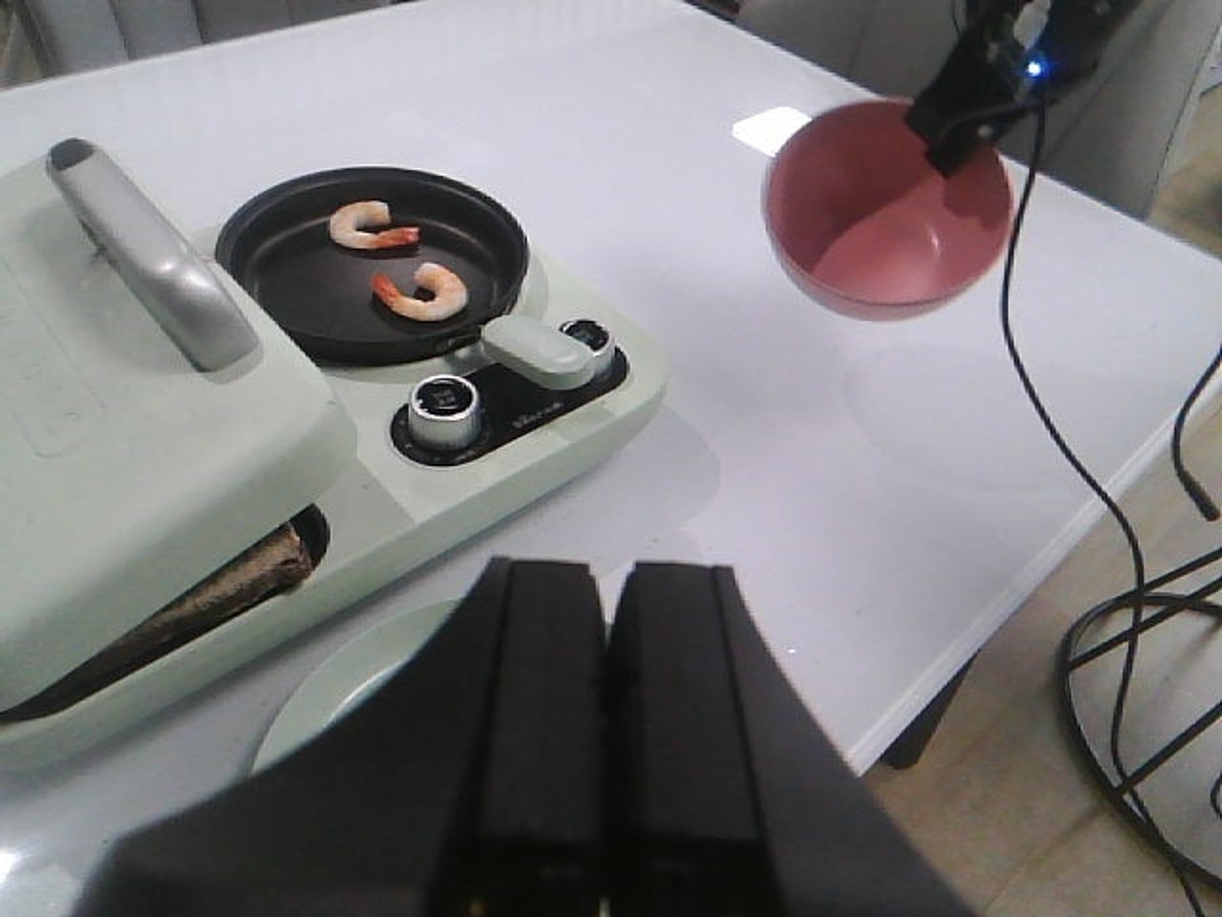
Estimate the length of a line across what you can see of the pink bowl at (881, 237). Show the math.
Physical size: about 12.8 cm
Edges: (778, 155), (986, 269)
Apparent size = sqrt((986 - 778)^2 + (269 - 155)^2) = 237 px
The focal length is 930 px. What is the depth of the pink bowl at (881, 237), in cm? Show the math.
Distance from the camera = focal length * physical size / apparent size = 930 * 12.8 / 237 = 50.2 cm
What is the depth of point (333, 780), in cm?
6.9
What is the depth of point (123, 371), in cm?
35.7
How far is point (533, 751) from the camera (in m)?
0.076
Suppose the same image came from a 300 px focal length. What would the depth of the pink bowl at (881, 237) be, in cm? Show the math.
Distance from the camera = focal length * physical size / apparent size = 300 * 12.8 / 237 = 16.2 cm
